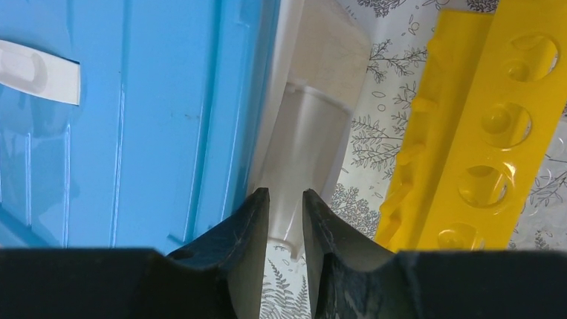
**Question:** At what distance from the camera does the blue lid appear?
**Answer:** 5.8 inches

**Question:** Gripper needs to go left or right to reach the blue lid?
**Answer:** Left

